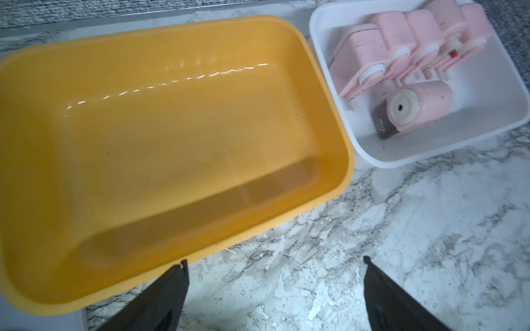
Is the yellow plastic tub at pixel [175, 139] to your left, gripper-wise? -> Yes.
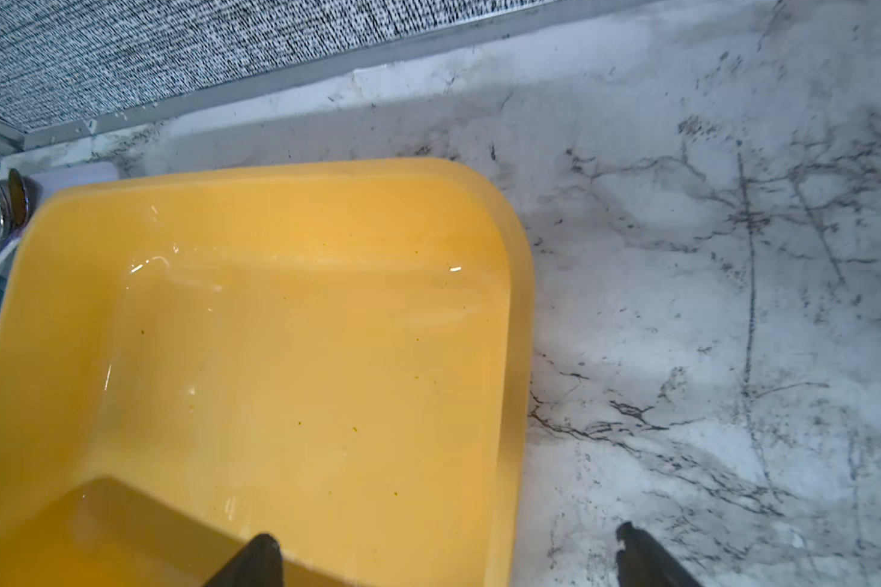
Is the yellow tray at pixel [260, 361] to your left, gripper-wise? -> Yes.
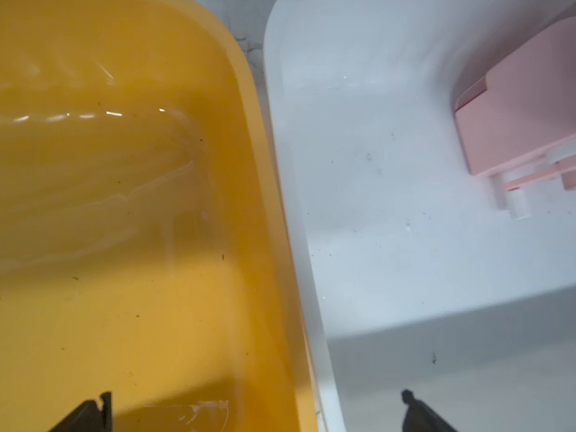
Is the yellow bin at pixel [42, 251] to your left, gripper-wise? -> Yes.
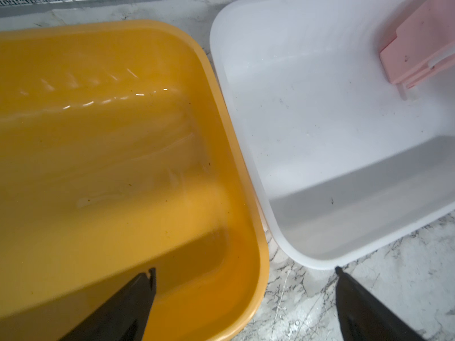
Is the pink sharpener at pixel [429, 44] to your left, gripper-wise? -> No.
